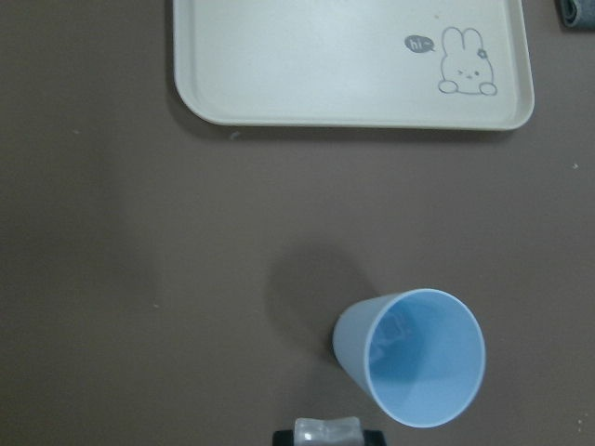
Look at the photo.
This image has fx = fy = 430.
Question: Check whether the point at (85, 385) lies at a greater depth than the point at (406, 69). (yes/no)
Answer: No

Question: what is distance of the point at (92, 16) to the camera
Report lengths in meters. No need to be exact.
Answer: Approx. 0.30m

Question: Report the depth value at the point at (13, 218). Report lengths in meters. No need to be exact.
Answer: Approx. 0.27m

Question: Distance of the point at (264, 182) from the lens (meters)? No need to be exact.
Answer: Approx. 0.32m

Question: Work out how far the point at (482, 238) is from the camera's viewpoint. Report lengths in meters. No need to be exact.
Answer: Approx. 0.36m

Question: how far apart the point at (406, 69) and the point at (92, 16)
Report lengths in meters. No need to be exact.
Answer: Approx. 0.24m

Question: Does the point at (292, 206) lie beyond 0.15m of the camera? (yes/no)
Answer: Yes

